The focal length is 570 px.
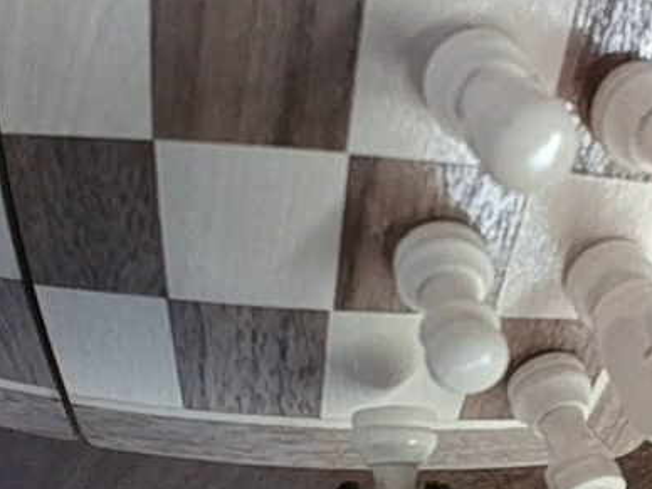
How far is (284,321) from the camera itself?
10.2 centimetres

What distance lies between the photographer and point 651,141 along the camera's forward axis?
6.7 cm

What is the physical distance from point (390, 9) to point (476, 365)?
4.9 centimetres

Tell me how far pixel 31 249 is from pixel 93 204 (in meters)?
0.018

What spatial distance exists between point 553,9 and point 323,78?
3.4 centimetres

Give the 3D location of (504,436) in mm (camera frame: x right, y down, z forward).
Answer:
(41, 45, 122)

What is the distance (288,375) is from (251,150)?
0.048m

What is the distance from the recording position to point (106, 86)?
78 millimetres

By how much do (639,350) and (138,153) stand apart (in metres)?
0.082

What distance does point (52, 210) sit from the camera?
90mm

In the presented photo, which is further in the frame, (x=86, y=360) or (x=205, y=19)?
(x=86, y=360)

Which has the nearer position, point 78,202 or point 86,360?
point 78,202

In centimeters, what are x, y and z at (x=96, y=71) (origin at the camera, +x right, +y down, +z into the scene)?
(-3.4, -2.5, 7.7)

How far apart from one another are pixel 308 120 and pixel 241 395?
0.061 meters

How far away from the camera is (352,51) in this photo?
0.075m

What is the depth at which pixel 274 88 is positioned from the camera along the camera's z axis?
0.078m

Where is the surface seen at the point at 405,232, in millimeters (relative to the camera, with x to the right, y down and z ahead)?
(13, -2, 92)

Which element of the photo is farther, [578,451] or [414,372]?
[414,372]

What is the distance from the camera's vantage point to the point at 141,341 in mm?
106

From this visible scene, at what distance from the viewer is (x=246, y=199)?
88mm

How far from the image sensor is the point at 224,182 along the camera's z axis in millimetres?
86
